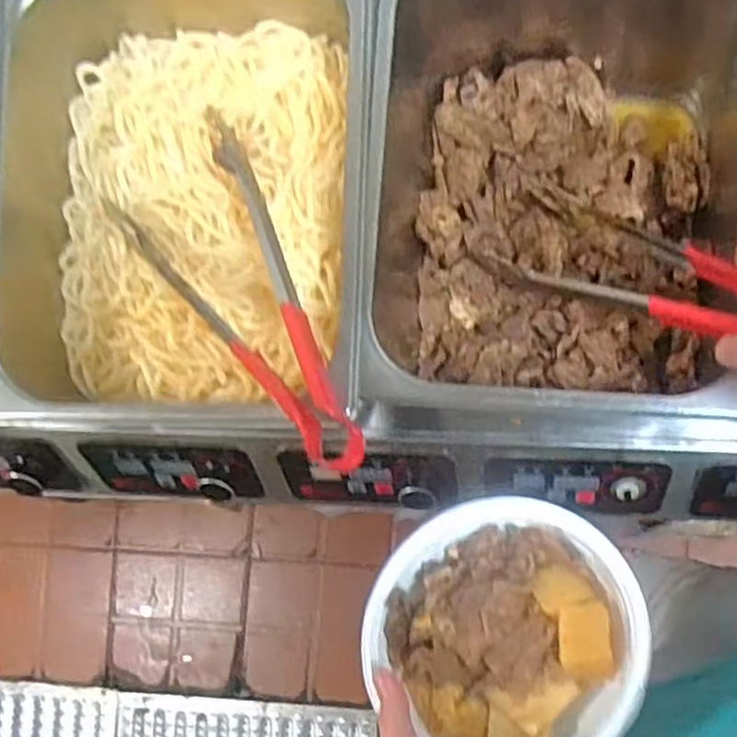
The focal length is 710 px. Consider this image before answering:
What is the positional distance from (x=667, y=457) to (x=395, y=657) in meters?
0.28

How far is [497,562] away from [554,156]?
352 millimetres

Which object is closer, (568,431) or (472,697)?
(472,697)

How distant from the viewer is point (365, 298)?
48.2 cm

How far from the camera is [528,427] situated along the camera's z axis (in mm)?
569

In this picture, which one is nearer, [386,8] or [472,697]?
[472,697]

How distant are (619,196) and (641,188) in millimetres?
21

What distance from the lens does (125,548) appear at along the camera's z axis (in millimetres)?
1613

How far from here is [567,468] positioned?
0.58 meters

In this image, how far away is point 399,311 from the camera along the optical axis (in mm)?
589

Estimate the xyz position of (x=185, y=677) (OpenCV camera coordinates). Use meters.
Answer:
(-0.400, 0.695, 1.521)

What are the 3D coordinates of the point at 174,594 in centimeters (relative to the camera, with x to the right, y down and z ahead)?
(-41.9, 51.4, 155.9)

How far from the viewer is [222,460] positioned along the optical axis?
655 millimetres

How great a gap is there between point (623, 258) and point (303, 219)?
0.24 metres

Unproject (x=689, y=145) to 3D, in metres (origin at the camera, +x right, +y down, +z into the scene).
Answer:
(0.268, -0.174, 0.603)

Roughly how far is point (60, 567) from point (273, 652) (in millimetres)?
528

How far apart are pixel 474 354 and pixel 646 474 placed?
0.18m

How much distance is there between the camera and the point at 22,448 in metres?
0.70

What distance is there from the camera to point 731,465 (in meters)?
0.53

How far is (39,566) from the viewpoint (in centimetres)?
166.7

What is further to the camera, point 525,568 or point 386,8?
point 386,8
